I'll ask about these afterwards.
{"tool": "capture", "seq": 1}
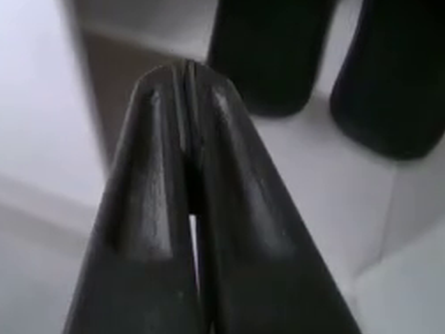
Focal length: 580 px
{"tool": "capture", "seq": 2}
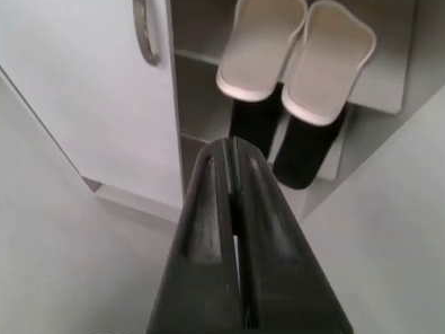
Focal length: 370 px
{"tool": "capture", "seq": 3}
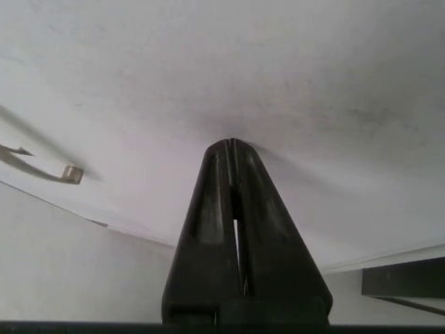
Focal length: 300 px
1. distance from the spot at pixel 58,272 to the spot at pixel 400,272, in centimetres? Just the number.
88.9
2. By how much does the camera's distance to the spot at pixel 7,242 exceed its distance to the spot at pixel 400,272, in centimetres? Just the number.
28.1
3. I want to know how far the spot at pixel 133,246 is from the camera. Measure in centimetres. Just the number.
88.5
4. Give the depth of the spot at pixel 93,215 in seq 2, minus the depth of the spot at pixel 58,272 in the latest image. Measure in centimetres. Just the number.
16.0
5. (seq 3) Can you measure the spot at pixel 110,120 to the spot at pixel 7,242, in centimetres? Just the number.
99.5
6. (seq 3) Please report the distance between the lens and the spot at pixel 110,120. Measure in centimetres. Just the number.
16.9
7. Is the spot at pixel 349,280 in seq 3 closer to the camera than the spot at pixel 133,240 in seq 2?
yes
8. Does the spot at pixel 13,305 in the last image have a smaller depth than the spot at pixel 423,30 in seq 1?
no
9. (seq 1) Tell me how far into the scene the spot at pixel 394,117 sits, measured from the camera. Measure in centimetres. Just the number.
40.0
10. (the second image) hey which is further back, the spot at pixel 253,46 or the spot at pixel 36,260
spot at pixel 36,260
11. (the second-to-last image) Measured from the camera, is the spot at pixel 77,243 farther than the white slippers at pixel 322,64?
yes
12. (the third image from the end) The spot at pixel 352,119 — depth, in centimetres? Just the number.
41.1
